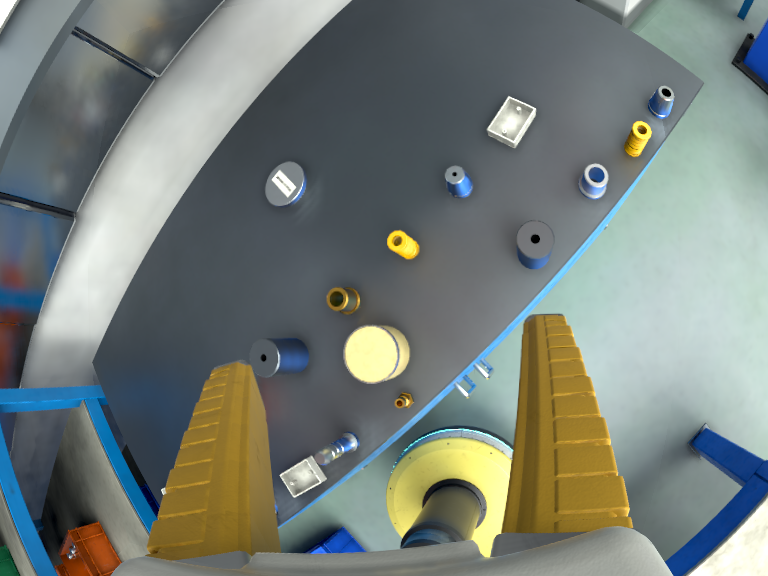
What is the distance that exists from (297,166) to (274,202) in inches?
2.56

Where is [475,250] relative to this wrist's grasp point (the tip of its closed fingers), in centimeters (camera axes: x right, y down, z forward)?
(10.8, -8.1, 27.8)

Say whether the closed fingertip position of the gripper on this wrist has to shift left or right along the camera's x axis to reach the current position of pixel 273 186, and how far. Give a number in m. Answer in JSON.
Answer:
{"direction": "left", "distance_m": 0.174}

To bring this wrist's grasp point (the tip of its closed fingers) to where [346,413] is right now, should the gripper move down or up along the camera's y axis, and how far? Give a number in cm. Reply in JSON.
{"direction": "down", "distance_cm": 13.0}

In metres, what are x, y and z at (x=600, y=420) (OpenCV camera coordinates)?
(0.051, 0.031, 0.074)

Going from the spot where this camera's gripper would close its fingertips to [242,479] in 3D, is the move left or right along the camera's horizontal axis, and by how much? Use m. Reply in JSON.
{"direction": "left", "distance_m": 0.037}

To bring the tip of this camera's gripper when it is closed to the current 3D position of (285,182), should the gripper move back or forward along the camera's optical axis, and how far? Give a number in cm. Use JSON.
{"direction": "forward", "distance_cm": 38.1}

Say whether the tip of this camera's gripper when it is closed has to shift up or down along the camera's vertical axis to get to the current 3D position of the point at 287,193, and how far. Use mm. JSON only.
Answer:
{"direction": "up", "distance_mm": 178}

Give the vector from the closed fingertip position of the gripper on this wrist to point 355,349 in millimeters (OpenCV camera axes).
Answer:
(-35, 36, 272)

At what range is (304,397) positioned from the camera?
1.654 ft

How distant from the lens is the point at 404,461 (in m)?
1.058

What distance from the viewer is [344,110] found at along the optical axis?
534 millimetres

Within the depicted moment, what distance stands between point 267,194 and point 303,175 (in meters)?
0.069

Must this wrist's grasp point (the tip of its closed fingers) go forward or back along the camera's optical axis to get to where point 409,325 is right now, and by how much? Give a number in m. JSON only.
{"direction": "forward", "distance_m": 0.297}

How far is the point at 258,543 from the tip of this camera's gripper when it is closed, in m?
0.105

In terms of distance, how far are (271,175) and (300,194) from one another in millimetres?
69

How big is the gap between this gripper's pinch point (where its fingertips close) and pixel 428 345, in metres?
0.292

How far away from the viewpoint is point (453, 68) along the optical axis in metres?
0.477

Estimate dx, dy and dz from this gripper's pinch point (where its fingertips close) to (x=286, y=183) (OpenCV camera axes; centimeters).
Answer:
(-15.0, -19.5, 38.0)

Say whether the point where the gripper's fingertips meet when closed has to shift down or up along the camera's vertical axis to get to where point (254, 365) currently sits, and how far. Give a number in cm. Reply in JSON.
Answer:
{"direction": "down", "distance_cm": 6.3}
